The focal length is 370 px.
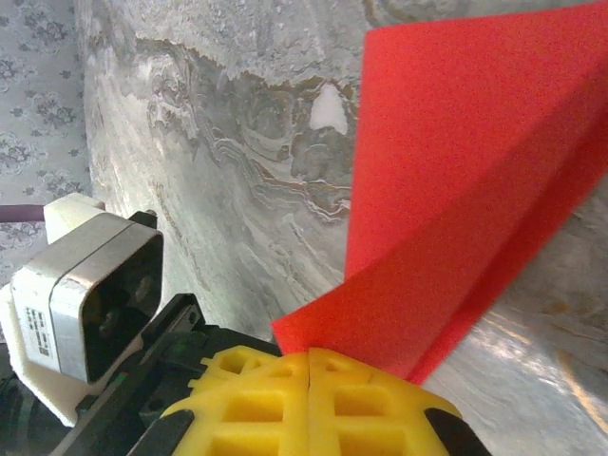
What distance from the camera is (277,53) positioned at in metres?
0.161

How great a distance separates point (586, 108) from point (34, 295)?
0.468ft

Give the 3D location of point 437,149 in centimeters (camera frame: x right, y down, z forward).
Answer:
(3.8, -2.2, 10.5)

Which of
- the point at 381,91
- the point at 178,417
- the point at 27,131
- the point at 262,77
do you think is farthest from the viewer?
the point at 27,131

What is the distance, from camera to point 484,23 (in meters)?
0.092

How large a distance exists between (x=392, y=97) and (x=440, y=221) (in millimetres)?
41

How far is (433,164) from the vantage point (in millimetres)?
107

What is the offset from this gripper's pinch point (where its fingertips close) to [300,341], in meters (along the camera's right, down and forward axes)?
(-0.002, -0.007, -0.002)

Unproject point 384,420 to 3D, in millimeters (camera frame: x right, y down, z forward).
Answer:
(13, 31, 60)

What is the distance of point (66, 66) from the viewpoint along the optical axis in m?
0.543

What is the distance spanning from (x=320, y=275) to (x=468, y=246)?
72 mm

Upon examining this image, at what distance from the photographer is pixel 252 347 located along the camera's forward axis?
0.529ft

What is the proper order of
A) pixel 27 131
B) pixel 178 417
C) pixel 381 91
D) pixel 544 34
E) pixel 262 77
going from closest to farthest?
1. pixel 178 417
2. pixel 544 34
3. pixel 381 91
4. pixel 262 77
5. pixel 27 131

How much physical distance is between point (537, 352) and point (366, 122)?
8.4cm

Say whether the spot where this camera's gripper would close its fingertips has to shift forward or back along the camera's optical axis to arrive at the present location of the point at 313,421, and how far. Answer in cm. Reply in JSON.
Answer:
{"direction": "back", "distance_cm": 3.2}

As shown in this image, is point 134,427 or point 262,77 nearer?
point 134,427

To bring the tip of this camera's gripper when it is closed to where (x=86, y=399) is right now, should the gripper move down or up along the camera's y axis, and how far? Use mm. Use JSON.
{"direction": "down", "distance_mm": 30}

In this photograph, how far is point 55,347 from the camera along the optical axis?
108 millimetres

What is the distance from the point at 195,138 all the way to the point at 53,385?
0.161 metres

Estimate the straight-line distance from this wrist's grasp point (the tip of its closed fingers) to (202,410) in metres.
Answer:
0.035

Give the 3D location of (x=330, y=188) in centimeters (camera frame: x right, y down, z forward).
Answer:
(1.0, -1.6, 14.7)

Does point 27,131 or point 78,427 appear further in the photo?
point 27,131

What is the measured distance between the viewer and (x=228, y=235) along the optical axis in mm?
222

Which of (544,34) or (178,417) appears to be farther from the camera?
(544,34)

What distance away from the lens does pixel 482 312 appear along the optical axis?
0.102m

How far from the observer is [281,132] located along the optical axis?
0.547 ft

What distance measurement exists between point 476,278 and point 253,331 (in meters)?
0.145
